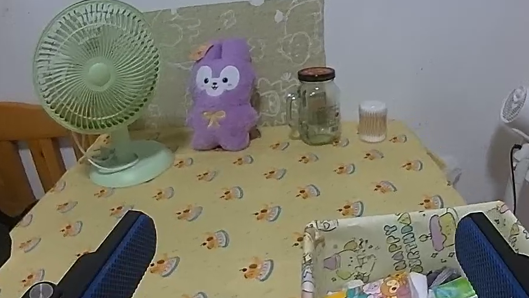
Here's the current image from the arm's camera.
**Reading the picture as a north-up map, is the fuzzy purple plush toy further south than the green desk fan?**
Yes.

**If a depth image from this camera shows near things brighter, would the green desk fan appear darker than the fuzzy purple plush toy?**
No.

**If an editor dragged the two together until they overlapped, respecting occlusion by depth, which of the fuzzy purple plush toy or the green desk fan would get covered?**
The fuzzy purple plush toy.

**Which would be the incorrect pick if the instruction was 'take the one on the left in this view', the green desk fan or the fuzzy purple plush toy?**
The fuzzy purple plush toy.

**Knock the fuzzy purple plush toy into the green desk fan: which way does the green desk fan go on camera, right or left?**
Left.

**Pushing a blind up over this picture from the bottom, which disappears first: the fuzzy purple plush toy or the green desk fan?**
The fuzzy purple plush toy.

